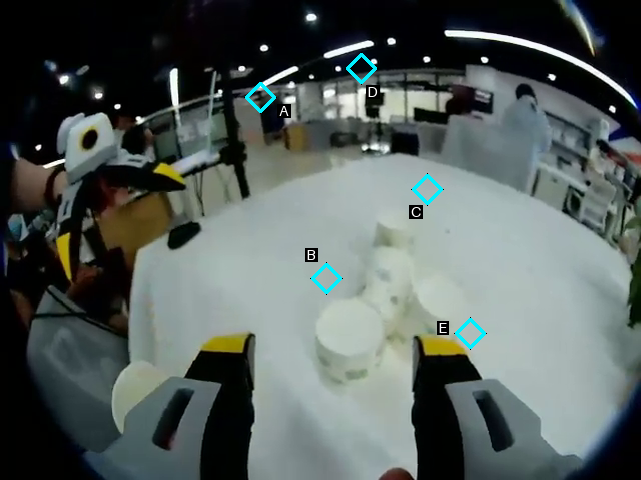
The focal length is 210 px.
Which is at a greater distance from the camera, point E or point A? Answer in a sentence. Looking at point E and point A, the one further back is point A.
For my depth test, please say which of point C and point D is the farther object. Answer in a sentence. Checking point C against point D, the farther from the camera turns out to be point D.
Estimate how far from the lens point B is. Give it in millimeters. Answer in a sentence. Judging by eye, point B is 304 mm from the camera.
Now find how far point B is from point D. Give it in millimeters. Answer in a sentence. distance from point D to point B is roughly 5683 mm
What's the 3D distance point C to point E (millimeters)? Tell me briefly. From point C to point E it is 482 mm.
